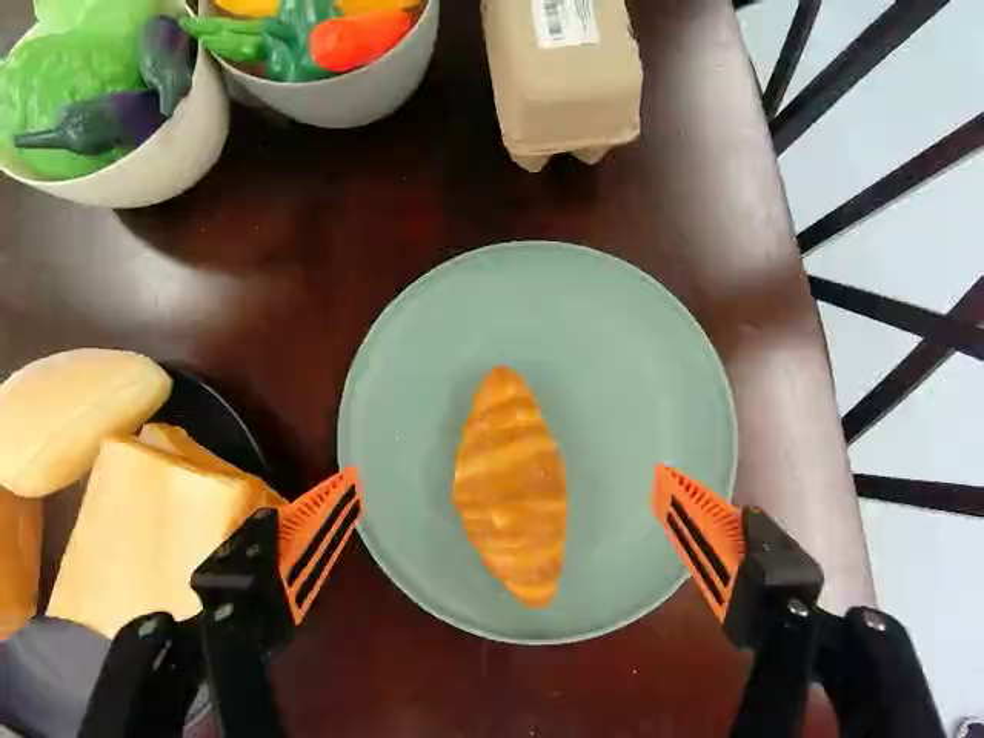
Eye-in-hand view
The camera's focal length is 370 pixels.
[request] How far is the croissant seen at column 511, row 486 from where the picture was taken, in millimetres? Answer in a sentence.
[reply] Seen from the camera, the croissant seen at column 511, row 486 lies at a depth of 203 mm.
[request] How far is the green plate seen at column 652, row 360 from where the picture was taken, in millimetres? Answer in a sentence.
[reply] Seen from the camera, the green plate seen at column 652, row 360 lies at a depth of 249 mm.
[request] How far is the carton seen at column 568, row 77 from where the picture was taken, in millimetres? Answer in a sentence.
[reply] Seen from the camera, the carton seen at column 568, row 77 lies at a depth of 219 mm.
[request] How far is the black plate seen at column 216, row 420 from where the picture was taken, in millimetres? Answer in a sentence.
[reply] Seen from the camera, the black plate seen at column 216, row 420 lies at a depth of 250 mm.
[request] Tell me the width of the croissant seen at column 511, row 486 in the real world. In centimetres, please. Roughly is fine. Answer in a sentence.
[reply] The croissant seen at column 511, row 486 has a width of 6 cm.
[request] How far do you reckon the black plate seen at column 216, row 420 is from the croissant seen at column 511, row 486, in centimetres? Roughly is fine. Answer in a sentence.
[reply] The estimated distance from the croissant seen at column 511, row 486 to the black plate seen at column 216, row 420 is 21 cm.
